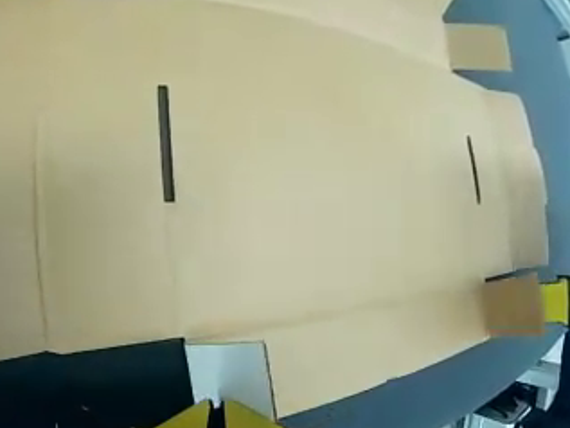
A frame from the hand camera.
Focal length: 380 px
deeper of the spot at pixel (42,89) and the spot at pixel (311,87) = The spot at pixel (311,87)
3D dist the spot at pixel (195,249) to the spot at pixel (164,155) = 4 cm
sensor-to-spot at pixel (164,155) distance = 13 cm
lens-to-spot at pixel (290,416) distance = 14 cm
the spot at pixel (195,249) z distance from camera = 13 cm
the spot at pixel (24,18) range from camera = 10 cm
the spot at pixel (117,148) z-depth = 12 cm
